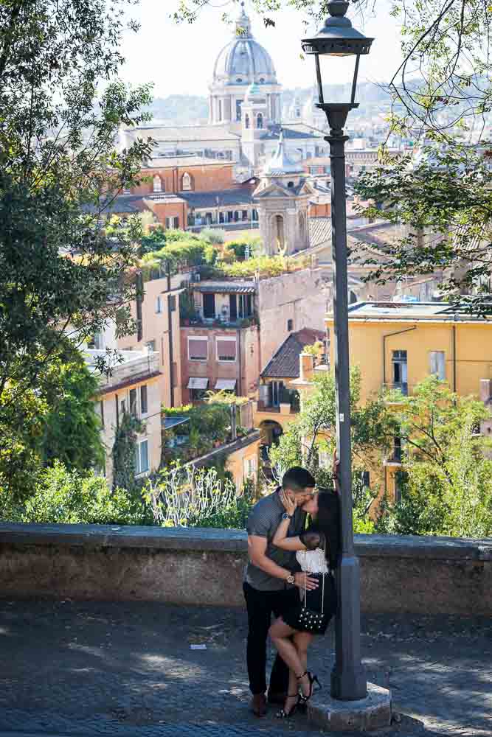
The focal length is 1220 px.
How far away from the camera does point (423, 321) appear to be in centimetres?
4122

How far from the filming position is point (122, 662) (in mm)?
6891

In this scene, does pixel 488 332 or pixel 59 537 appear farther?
pixel 488 332

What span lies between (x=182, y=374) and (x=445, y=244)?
55216 millimetres

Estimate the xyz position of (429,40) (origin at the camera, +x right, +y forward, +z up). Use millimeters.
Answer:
(1534, 10172, 2745)

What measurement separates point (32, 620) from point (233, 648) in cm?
138

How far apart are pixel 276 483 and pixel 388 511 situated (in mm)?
6909

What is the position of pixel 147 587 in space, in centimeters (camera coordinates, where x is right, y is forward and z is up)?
(-63, 785, -141)

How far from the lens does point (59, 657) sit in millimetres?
6965

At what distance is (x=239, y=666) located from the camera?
683 cm

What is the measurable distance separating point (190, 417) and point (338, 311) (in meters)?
42.3

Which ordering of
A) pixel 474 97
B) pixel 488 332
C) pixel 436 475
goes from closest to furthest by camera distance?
pixel 474 97 < pixel 436 475 < pixel 488 332

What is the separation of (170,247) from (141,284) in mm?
52447

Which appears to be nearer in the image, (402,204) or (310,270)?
(402,204)

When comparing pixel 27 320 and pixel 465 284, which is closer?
pixel 27 320

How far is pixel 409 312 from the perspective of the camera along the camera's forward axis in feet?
139

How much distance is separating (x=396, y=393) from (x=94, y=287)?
2858 cm

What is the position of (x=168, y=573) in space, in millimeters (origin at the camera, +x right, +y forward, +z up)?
(-497, 7812, -1313)

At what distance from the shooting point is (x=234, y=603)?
25.3 feet

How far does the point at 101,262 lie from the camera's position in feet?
31.3

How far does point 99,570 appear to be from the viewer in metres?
7.90

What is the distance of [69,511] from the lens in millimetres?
11156

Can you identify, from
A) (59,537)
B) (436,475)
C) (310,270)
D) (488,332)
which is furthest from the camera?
(310,270)
